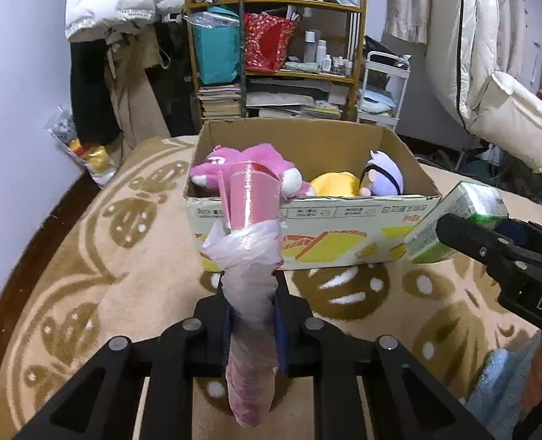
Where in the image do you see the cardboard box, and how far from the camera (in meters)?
(334, 218), 0.203 meters

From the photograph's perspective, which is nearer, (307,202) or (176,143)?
(307,202)

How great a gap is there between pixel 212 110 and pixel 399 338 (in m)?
1.03

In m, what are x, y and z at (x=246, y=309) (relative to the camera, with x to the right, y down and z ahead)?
(-0.010, 0.037, 0.096)

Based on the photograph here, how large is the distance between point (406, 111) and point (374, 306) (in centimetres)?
135.0

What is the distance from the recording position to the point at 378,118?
0.92 metres

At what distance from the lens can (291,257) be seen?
0.24m

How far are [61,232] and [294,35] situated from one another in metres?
1.40

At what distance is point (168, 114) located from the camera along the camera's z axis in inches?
38.14

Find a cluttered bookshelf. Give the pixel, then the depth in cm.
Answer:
[275, 57], 81.2 cm

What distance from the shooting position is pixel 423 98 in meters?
1.07

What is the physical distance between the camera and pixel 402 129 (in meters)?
1.25

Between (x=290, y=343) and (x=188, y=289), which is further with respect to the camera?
(x=188, y=289)

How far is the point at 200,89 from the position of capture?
2.891ft

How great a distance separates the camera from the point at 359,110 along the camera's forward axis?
919 millimetres

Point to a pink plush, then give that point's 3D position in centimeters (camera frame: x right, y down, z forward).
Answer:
(262, 154), at (-0.6, -5.2, 18.8)

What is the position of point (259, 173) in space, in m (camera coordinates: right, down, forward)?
(-0.005, -0.021, 0.108)

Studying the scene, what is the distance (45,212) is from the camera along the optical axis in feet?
2.45

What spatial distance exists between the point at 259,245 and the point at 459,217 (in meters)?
0.12

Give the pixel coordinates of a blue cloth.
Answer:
[500,387]
